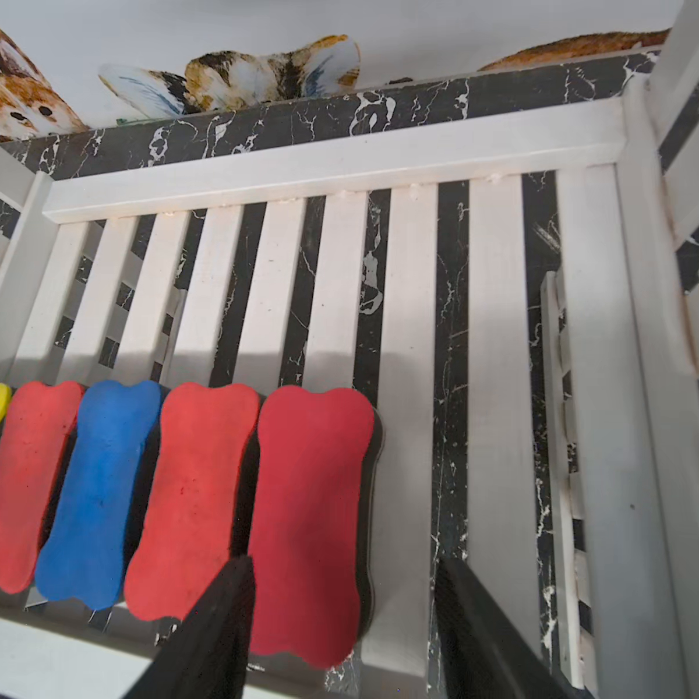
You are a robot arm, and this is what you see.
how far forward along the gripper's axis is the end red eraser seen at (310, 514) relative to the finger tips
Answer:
about 2.1 centimeters
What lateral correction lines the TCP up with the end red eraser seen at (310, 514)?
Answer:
1.1 centimeters to the left
